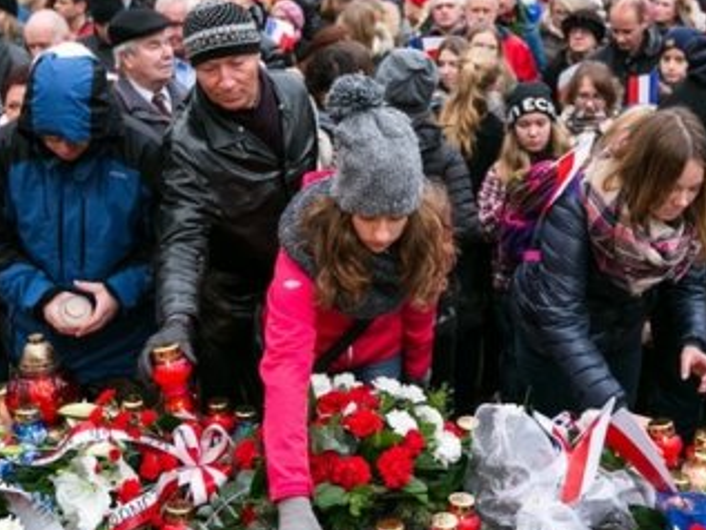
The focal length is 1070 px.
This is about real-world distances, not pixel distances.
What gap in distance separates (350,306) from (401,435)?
378 millimetres

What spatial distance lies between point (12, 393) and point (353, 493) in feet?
4.24

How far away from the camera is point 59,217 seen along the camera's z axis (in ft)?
12.4

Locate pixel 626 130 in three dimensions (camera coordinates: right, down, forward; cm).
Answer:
(82, -40, 316)

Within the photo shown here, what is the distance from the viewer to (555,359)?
335cm

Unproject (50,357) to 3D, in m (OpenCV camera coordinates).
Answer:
(-0.98, 0.30, 3.51)

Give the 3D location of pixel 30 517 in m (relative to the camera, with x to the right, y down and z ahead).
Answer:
(-0.86, 0.67, 2.89)

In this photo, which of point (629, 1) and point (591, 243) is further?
point (629, 1)

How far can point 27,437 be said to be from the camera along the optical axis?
3.16m

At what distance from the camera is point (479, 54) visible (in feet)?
16.8

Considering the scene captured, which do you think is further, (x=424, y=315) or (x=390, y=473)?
(x=424, y=315)

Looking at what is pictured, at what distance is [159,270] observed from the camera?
343 centimetres

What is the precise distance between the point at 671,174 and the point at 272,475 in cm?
142

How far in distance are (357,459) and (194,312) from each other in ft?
2.56

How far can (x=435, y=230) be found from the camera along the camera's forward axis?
2.91 metres

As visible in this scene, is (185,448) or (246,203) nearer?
(185,448)

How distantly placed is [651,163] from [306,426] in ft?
4.10

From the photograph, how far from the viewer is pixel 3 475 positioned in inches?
116

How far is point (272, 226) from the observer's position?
368cm

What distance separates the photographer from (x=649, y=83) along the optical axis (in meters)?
5.85

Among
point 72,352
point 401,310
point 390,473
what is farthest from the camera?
point 72,352

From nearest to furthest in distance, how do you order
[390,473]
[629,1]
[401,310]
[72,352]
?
1. [390,473]
2. [401,310]
3. [72,352]
4. [629,1]

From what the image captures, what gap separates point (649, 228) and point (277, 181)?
1234 millimetres
